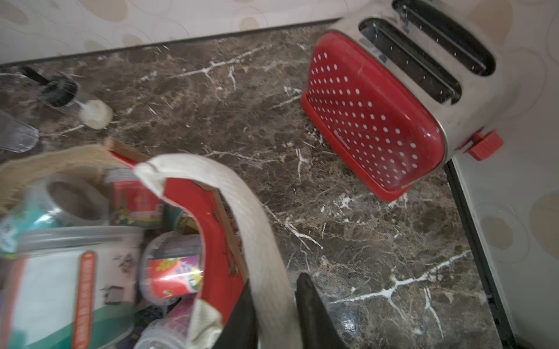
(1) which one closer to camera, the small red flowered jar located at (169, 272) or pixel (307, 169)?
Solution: The small red flowered jar located at (169, 272), I think.
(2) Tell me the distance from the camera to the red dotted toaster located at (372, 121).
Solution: That's 273 mm.
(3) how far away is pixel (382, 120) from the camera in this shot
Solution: Looks like 257 mm.
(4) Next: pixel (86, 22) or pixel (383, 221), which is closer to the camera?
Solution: Pixel (383, 221) is the nearer one.
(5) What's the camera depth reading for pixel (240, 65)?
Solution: The camera is 498 mm from pixel (240, 65).
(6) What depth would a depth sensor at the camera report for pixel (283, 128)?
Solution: The depth is 442 mm.
